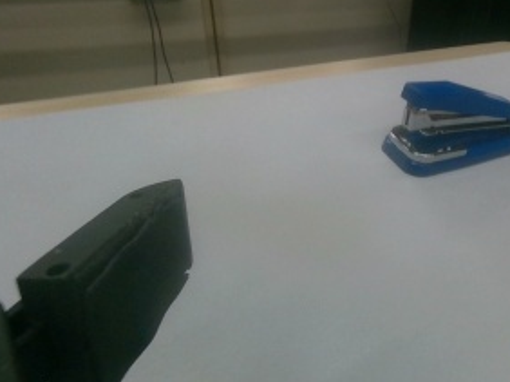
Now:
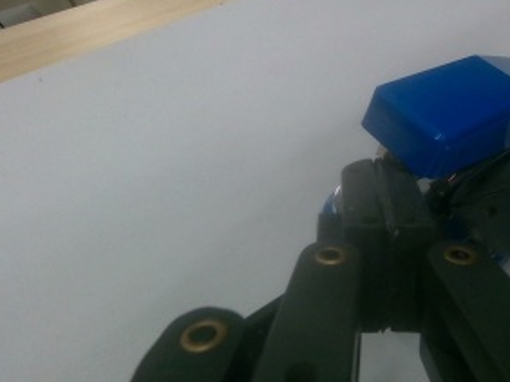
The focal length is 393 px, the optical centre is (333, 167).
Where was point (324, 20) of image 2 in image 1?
[401, 85]
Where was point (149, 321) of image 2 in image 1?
[310, 156]
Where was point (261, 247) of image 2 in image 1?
[356, 147]
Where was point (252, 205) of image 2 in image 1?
[354, 136]
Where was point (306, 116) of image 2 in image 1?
[384, 115]
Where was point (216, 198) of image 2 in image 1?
[339, 132]
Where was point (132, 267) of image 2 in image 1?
[304, 143]
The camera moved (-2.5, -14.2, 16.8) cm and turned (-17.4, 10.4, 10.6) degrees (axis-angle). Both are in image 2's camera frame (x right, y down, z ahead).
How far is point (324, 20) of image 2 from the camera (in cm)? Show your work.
In image 1: (401, 85)
Lens distortion: small
With the camera's turn undone = (401, 85) rotated by (17.4, -10.4, -10.6) degrees = (303, -56)
Disparity in y = -56 − 20 = -76 px
Pixels from centre = -56 − 167 = -223 px
Depth = (focal length × move down − pixels from centre × move ahead) ÷ disparity = (393 × (-14.2) − (-223) × 16.8) ÷ (-76) = (-5580.6 − (-3746.4)) ÷ (-76) = -1834.2 ÷ (-76) = 24.1 cm
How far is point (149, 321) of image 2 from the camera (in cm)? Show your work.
In image 1: (310, 156)
Lens distortion: small
With the camera's turn undone = (310, 156) rotated by (17.4, -10.4, -10.6) degrees = (220, 42)
Disparity in y = 42 − 321 = -279 px
Pixels from centre = 42 − 167 = -125 px
Depth = (focal length × move down − pixels from centre × move ahead) ÷ disparity = (393 × (-14.2) − (-125) × 16.8) ÷ (-279) = (-5580.6 − (-2100)) ÷ (-279) = -3480.6 ÷ (-279) = 12.5 cm
